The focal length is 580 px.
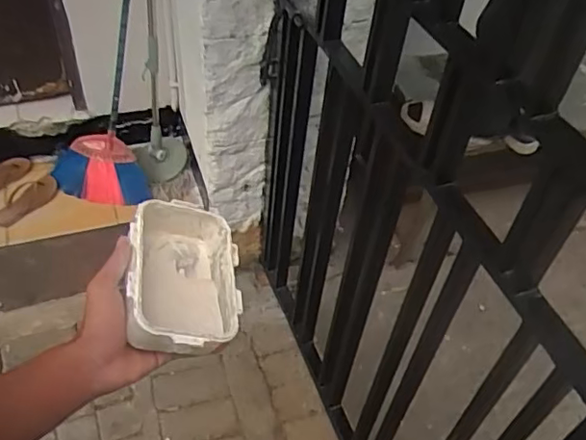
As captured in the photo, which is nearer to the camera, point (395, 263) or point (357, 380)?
point (357, 380)

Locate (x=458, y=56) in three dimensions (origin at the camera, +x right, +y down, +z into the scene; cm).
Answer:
(22.0, -21.8, 77.3)

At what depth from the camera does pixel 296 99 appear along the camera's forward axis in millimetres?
1475

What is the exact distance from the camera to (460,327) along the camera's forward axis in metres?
2.04

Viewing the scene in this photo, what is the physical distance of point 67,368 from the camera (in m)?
0.48

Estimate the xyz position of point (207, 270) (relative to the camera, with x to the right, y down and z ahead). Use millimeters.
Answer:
(-88, 51, 593)

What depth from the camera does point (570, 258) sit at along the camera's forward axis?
7.282 feet

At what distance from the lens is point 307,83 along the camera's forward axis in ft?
4.66

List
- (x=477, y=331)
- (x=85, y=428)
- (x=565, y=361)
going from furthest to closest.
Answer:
(x=477, y=331) > (x=85, y=428) > (x=565, y=361)

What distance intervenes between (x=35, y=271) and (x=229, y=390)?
670mm

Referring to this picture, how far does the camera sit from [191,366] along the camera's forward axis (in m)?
1.69

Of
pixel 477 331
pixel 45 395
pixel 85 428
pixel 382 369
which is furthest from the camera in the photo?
pixel 477 331

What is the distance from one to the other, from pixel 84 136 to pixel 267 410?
96.2 cm

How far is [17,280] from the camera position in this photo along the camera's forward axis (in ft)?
5.60

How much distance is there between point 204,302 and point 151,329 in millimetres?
85

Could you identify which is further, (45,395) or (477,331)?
(477,331)

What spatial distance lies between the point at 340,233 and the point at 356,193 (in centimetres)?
17.3

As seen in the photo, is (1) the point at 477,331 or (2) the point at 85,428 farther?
(1) the point at 477,331

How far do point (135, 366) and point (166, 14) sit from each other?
125.1 centimetres

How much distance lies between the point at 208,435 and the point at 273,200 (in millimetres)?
692

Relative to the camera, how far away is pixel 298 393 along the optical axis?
1682 millimetres

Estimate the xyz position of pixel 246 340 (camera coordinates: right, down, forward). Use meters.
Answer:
(-0.142, 0.370, 1.782)

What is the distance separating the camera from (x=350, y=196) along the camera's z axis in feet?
7.30
